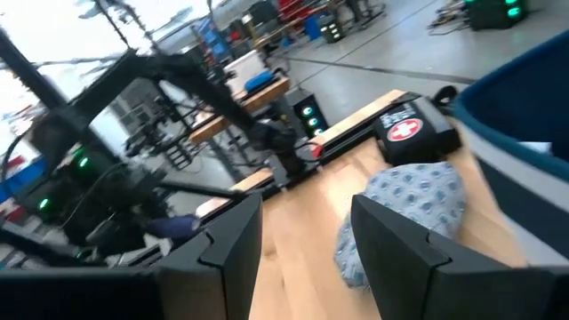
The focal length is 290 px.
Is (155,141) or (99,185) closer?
(99,185)

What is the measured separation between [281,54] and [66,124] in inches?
232.38

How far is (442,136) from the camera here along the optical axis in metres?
0.50

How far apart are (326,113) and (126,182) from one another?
3.02m

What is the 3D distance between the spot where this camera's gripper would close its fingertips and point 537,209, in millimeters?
150

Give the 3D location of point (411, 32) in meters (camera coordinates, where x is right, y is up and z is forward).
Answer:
(1.886, 1.859, 4.240)

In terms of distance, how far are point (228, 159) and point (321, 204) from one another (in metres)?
1.58

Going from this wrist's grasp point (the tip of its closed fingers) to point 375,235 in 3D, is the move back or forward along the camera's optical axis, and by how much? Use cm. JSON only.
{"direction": "back", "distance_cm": 2.4}

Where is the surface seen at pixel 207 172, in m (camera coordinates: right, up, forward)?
(-0.693, -0.125, 2.640)

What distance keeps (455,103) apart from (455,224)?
0.812 ft

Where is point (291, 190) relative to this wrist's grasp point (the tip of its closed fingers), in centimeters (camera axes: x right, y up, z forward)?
(0.9, -6.3, 62.2)

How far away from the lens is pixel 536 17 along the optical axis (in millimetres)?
2708

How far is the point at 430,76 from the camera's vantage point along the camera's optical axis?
2.82 metres

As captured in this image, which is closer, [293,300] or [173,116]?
[293,300]

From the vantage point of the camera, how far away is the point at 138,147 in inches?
92.94

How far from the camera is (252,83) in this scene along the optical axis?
201.5cm

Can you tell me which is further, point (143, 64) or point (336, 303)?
point (143, 64)

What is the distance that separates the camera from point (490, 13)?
2916 millimetres

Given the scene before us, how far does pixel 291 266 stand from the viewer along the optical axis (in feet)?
1.70

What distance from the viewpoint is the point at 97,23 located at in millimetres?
4236

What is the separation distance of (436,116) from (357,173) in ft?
0.64

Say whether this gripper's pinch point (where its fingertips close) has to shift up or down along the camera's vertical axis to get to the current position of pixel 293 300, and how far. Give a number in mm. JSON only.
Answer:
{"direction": "down", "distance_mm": 206}

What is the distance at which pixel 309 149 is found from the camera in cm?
75.9

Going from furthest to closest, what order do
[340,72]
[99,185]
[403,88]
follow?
[340,72] > [403,88] > [99,185]

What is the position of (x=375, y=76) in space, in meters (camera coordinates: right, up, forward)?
(1.144, 1.022, 3.581)

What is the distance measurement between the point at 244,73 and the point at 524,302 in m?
2.43

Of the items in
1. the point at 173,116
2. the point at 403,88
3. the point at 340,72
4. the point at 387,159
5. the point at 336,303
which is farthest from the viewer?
the point at 340,72
